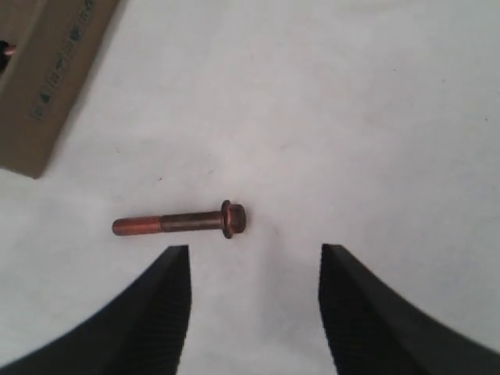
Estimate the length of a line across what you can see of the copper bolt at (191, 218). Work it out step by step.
Real size ≈ 6.2 cm
Endpoints: (139, 217), (246, 220)
Size in pixels = √((246 − 139)² + (220 − 217)²) = 107 px
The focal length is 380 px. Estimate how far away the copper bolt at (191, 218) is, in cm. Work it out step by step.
Distance = focal length × real size / size in pixels = 380 × 6.2 / 107 = 22.0 cm
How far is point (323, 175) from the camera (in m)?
0.225
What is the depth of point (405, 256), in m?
0.208
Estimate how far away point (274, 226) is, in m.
0.221
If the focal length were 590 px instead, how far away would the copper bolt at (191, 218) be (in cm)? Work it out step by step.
Distance = focal length × real size / size in pixels = 590 × 6.2 / 107 = 34.2 cm
